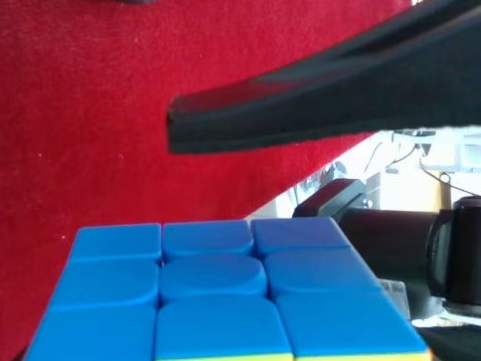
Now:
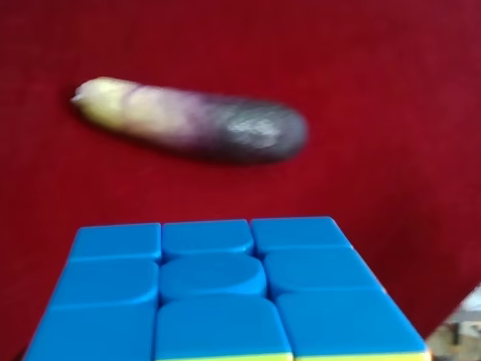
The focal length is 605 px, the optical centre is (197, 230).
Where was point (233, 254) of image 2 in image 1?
moved
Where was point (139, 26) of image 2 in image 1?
out of view
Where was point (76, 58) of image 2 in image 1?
out of view
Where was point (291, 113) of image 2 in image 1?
out of view
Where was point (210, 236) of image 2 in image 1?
moved
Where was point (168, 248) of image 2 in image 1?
moved
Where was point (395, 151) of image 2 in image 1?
[248, 34]
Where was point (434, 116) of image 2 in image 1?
[292, 11]
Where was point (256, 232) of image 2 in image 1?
moved
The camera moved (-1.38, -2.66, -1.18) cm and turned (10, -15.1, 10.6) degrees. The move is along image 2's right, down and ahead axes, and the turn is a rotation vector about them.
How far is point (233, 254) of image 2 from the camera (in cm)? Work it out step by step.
Same point in image 1: it moved, so can't triangulate
Depth ≈ 10.1 cm
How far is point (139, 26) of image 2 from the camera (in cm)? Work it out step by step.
Same point in image 1: out of view, so can't triangulate
Depth ≈ 39.5 cm
